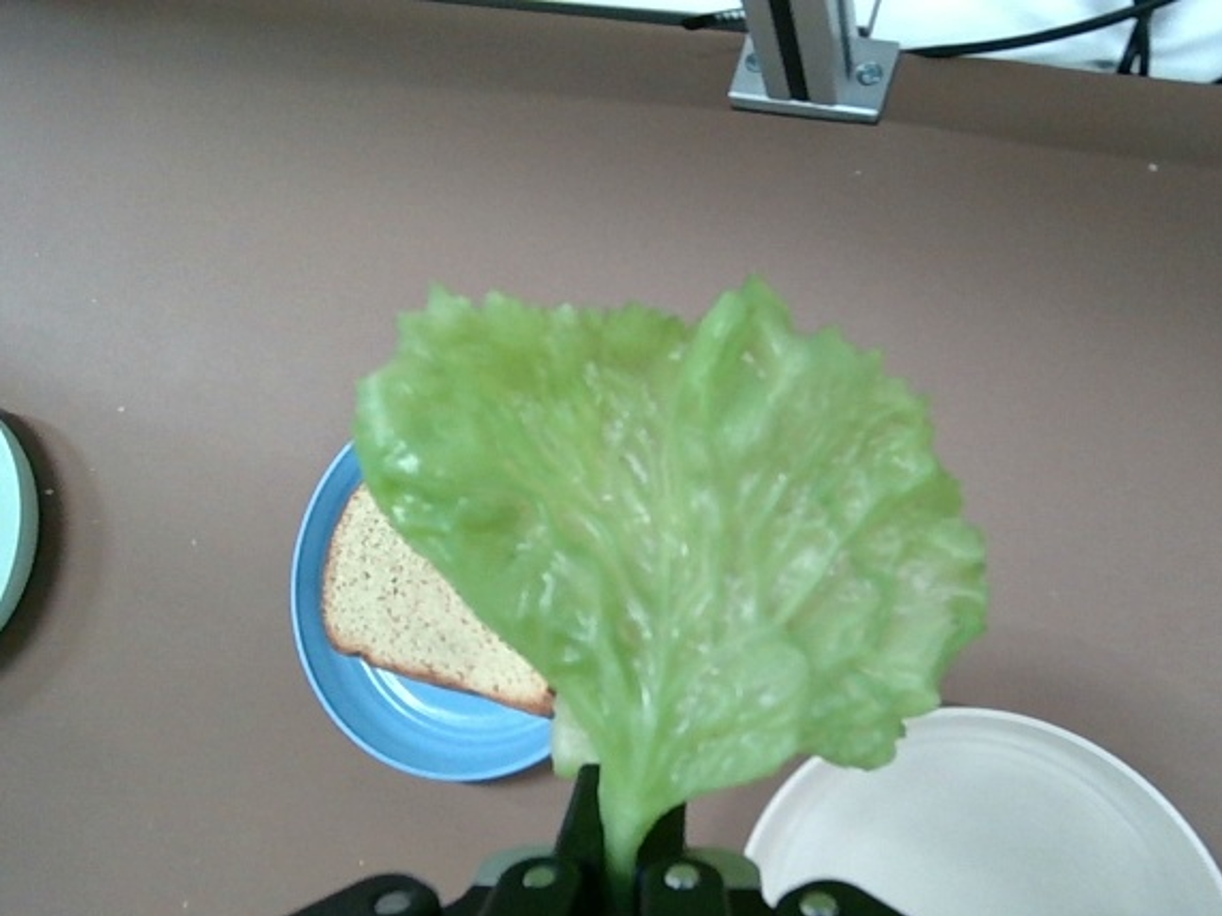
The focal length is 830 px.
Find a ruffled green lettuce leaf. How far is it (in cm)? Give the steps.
Position in the image: (685, 581)
Opposite edges: (558, 309), (851, 766)
Size in the image = √((851 - 558)² + (766 - 309)²) = 543 px
Actual size ≈ 9.6 cm
Depth = focal length × actual size / size in the image = 830 × 9.6 / 543 = 14.7 cm
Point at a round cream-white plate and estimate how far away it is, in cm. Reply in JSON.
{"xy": [1006, 902], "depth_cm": 34.4}
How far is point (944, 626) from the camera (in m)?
0.149
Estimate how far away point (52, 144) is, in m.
0.568
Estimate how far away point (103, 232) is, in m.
0.544
